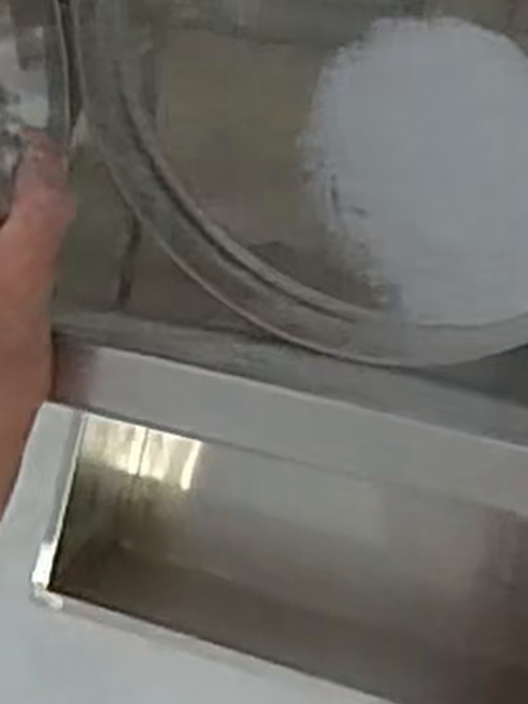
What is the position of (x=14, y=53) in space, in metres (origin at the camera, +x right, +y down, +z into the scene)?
(-0.113, -0.135, 0.540)

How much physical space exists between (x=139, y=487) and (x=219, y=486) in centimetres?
9.1

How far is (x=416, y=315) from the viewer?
60.9cm

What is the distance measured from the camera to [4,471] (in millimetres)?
467

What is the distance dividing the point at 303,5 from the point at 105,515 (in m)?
0.70

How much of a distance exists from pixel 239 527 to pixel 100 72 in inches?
34.30

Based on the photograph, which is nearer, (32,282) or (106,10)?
(32,282)

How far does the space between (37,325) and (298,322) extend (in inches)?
7.60

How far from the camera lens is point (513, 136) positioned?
0.56m

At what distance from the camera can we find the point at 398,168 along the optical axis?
592 millimetres

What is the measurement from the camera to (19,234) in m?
0.46

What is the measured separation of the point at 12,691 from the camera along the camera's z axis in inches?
60.74

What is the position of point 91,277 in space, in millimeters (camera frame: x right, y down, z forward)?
(-136, -60, 960)

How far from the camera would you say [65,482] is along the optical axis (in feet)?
4.15

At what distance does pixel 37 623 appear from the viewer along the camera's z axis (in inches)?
60.69

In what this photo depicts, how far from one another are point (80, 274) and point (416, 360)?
0.41 m

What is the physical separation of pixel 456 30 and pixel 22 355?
0.26 metres

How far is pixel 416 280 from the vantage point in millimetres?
604

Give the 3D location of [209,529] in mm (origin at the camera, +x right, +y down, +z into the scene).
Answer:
(-61, 201, 1401)
